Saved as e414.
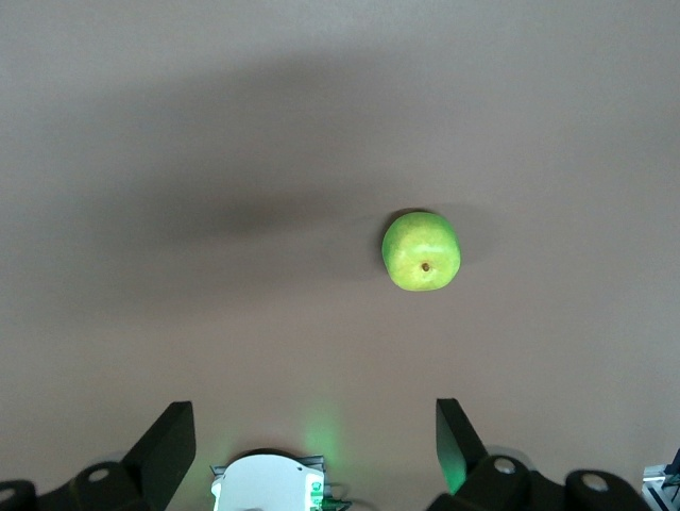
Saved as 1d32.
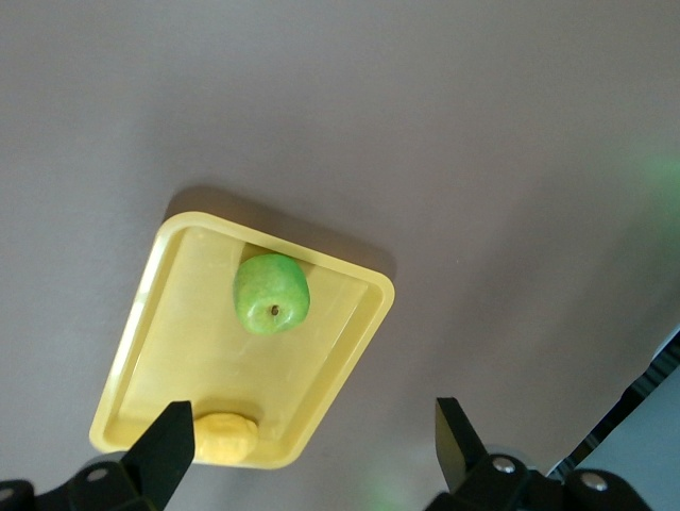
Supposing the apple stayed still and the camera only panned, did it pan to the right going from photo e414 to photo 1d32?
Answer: Yes.
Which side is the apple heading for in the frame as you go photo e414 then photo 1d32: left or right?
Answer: Left.
